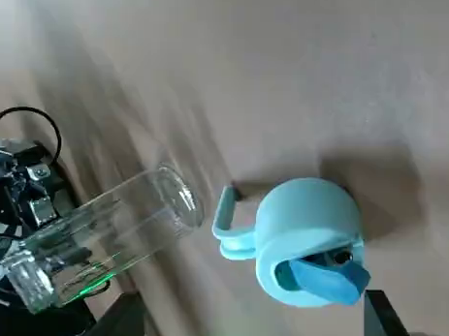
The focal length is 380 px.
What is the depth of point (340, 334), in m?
0.31
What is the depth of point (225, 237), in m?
0.25
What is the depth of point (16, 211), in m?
0.39
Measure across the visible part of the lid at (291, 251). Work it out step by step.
Actual span ≈ 7.2 cm
Endpoints: (282, 183), (299, 306)
Span in the image = √((299 − 282)² + (306 − 183)²) = 124 px
